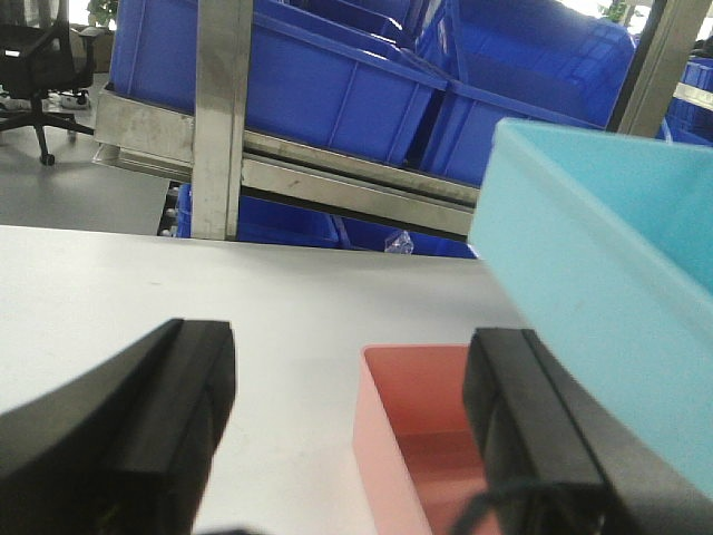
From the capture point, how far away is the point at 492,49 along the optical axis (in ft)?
3.45

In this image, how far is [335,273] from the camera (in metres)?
0.77

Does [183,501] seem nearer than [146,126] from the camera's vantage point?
Yes

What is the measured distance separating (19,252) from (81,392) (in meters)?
0.68

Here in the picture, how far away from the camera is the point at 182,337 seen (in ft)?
0.35

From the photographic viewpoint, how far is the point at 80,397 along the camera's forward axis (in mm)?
80

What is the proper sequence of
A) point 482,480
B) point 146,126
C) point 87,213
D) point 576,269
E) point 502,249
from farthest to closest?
point 87,213
point 146,126
point 482,480
point 502,249
point 576,269

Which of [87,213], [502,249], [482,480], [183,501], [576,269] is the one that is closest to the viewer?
[183,501]

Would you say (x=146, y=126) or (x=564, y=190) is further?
(x=146, y=126)

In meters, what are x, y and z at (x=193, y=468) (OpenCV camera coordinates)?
(-0.024, 0.035, 0.087)

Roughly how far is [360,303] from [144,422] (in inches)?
25.05

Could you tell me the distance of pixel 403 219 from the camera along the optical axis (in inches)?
33.97

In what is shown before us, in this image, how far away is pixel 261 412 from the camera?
507mm

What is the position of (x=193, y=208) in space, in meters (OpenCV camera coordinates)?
(-0.201, -0.047, 0.734)

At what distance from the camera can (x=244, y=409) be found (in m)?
0.51

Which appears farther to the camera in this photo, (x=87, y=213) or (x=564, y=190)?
(x=87, y=213)

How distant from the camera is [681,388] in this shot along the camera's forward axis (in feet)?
0.58

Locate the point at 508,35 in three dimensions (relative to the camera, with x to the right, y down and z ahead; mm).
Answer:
(309, -393, 1044)

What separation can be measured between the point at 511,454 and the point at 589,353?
0.15 m

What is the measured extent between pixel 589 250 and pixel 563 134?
0.458 feet

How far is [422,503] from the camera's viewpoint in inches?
17.99

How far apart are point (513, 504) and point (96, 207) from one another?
279.1cm

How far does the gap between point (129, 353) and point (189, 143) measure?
0.68 metres
